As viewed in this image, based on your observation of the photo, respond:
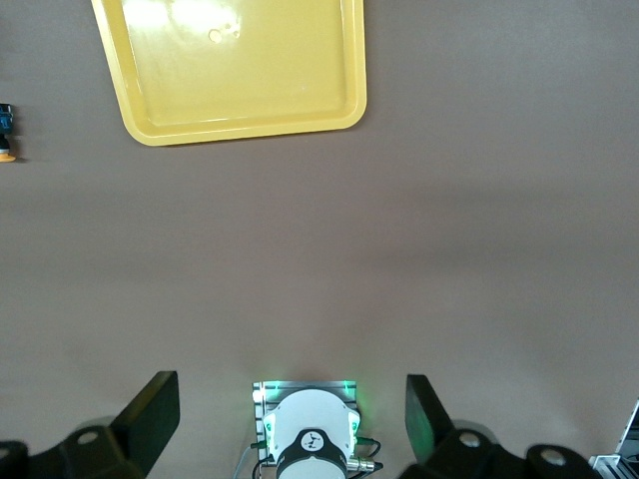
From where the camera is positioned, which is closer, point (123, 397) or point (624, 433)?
point (123, 397)

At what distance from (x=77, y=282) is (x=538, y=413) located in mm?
906

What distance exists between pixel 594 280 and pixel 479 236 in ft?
0.765

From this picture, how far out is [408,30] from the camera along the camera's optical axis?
0.515 metres

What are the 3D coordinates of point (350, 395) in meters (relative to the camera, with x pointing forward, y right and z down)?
(0.747, 0.056, 0.300)

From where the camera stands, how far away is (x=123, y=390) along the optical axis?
732mm

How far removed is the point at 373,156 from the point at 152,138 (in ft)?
1.040

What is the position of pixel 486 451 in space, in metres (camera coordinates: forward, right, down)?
(0.100, 0.043, 0.055)

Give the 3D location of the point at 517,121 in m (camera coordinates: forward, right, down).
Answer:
(0.562, 0.287, -0.176)

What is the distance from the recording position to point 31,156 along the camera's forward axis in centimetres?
56.5

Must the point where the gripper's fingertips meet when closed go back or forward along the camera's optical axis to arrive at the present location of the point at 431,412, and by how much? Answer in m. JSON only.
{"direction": "back", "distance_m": 0.044}

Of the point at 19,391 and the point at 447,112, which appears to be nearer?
the point at 447,112

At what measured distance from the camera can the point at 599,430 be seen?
0.800m

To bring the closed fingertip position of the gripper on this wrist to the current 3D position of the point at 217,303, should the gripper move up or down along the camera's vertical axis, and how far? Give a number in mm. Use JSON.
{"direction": "down", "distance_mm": 48}

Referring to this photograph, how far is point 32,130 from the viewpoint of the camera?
552 millimetres

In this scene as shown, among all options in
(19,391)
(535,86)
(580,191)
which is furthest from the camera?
(19,391)

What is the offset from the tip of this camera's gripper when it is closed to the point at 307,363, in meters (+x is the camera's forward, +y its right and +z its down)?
(0.552, -0.017, 0.168)

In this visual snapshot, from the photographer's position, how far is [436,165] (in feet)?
1.916

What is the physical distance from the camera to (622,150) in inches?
22.91

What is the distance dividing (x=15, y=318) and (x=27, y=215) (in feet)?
0.664

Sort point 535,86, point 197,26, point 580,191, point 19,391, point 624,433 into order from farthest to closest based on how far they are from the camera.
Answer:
point 624,433
point 19,391
point 580,191
point 535,86
point 197,26

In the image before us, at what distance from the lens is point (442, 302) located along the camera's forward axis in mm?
674

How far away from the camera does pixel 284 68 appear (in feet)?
1.743

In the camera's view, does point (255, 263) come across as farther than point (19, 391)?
No

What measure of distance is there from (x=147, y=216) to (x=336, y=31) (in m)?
0.392

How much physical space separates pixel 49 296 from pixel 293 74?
54.8 cm

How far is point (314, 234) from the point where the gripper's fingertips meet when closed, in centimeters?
46.2
